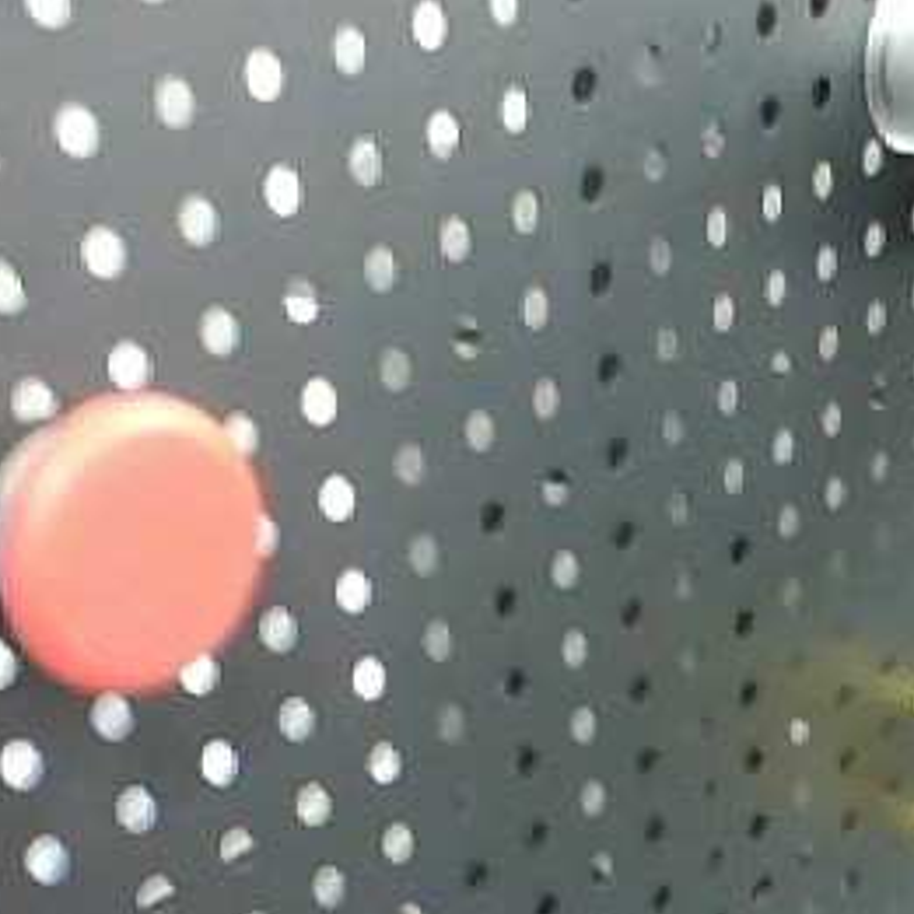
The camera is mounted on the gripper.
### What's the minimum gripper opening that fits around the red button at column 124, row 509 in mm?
38 mm wide.

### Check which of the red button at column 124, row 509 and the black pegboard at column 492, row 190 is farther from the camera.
I think the black pegboard.

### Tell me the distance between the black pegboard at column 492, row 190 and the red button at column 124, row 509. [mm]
The distance is about 97 mm.

